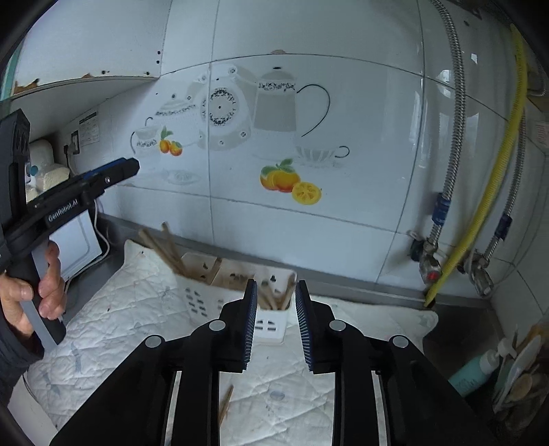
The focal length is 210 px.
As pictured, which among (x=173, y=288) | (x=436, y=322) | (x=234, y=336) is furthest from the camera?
(x=173, y=288)

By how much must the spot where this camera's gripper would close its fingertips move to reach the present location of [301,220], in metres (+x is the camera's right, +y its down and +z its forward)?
(0.044, -0.058, 0.218)

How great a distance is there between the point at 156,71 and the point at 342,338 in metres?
0.478

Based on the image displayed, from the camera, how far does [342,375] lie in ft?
0.172

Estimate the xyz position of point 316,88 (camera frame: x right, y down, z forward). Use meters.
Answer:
(0.060, -0.203, 0.241)

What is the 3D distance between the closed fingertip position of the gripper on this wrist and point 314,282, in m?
0.261

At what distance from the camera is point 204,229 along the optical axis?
1.388 feet

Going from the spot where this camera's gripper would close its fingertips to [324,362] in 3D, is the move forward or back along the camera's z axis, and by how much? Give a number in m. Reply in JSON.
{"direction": "back", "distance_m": 0.065}

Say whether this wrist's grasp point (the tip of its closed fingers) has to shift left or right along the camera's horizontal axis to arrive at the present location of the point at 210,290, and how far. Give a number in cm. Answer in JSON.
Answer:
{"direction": "left", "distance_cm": 9.8}

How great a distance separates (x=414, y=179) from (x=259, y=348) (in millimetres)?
386

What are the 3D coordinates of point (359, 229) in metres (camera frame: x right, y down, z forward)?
(0.138, -0.006, 0.322)

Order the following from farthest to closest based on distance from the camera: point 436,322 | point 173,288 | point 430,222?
point 173,288, point 436,322, point 430,222

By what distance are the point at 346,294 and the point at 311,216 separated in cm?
15.6

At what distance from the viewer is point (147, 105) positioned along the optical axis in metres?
0.321

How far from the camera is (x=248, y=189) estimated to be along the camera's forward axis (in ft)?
1.148

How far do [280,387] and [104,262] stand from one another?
2.079 ft

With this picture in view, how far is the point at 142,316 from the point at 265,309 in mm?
289

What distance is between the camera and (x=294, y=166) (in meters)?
0.308

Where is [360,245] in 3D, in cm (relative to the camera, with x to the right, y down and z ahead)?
(14.6, 2.0, 33.4)

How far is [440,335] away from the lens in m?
0.327

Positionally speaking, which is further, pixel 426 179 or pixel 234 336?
pixel 426 179

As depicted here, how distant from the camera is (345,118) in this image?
25.0 centimetres

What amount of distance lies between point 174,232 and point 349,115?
43.4cm

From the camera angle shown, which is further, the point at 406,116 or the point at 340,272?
the point at 340,272

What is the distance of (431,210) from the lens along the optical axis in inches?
10.39

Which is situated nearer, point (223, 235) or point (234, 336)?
point (234, 336)

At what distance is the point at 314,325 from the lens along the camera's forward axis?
83 mm
